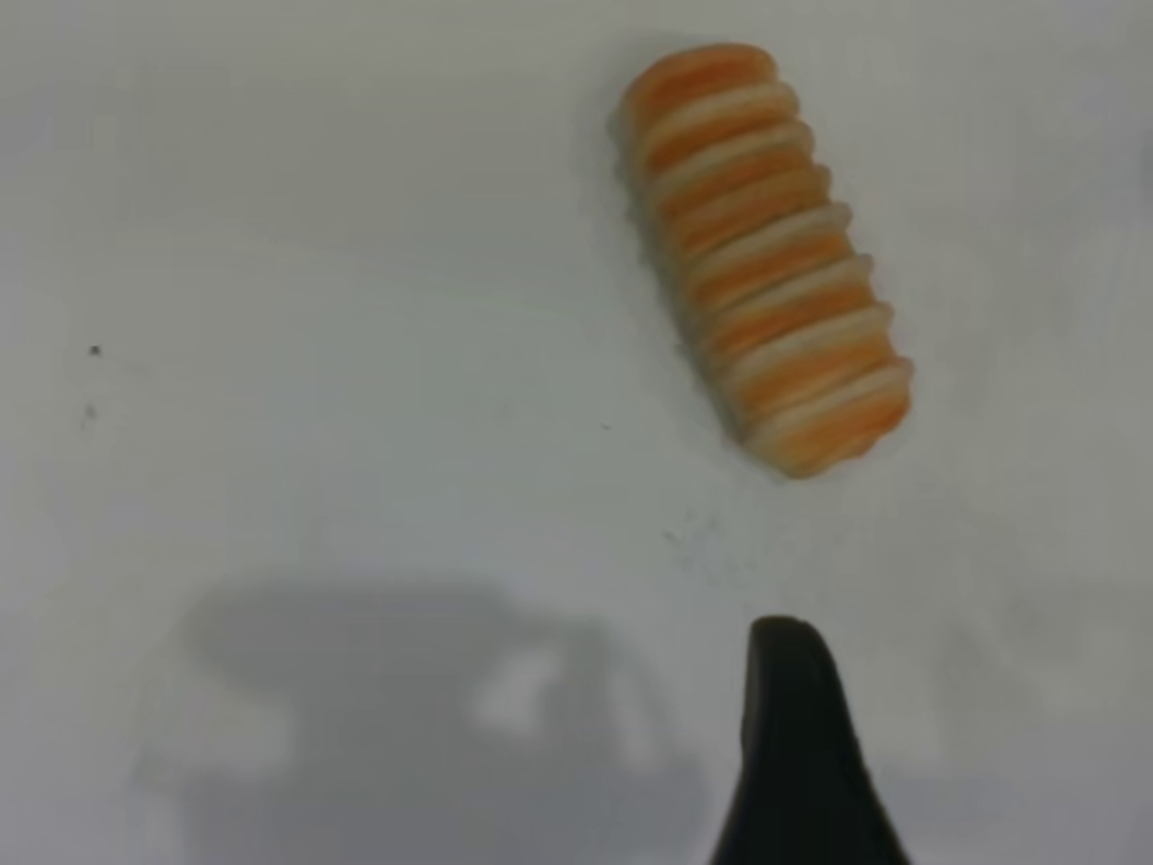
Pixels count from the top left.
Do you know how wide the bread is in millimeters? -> 54mm
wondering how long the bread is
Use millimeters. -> 123mm
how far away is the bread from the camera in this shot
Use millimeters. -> 307mm
